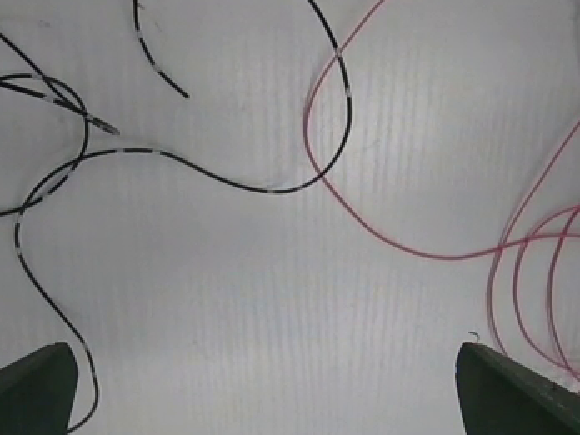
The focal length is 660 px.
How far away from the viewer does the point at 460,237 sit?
0.916ft

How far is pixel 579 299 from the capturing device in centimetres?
29.5

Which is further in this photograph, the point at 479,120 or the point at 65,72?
the point at 479,120

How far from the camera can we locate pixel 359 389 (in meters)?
0.28

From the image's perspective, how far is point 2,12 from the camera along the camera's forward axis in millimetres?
232

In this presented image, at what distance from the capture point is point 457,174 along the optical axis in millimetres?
273

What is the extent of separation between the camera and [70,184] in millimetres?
246

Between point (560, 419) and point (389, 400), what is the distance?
0.20m

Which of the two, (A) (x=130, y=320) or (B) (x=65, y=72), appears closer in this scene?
(B) (x=65, y=72)

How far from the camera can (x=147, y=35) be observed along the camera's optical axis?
0.794ft

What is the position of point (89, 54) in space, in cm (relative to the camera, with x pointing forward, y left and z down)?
(23.9, 7.4, -5.8)

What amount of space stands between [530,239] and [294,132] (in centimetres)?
11.3

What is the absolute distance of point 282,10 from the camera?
249mm

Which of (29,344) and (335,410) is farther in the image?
(335,410)

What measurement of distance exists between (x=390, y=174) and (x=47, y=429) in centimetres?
17.7

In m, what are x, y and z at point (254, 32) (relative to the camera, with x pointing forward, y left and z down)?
(0.248, 0.015, -0.067)

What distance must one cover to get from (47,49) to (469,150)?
16.6 centimetres
